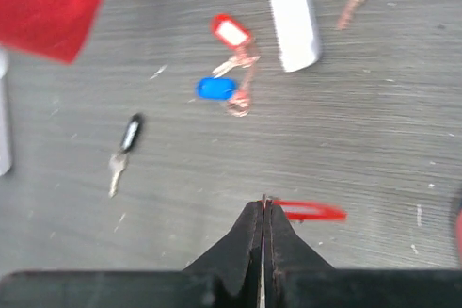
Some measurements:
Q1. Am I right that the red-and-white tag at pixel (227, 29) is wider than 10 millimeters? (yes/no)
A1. yes

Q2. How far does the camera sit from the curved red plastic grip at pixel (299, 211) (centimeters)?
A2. 33.1 centimeters

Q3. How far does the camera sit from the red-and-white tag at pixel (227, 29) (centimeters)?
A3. 36.8 centimeters

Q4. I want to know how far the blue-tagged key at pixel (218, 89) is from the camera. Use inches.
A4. 14.6 inches

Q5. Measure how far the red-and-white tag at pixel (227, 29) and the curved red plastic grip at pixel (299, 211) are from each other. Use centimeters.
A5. 19.3 centimeters

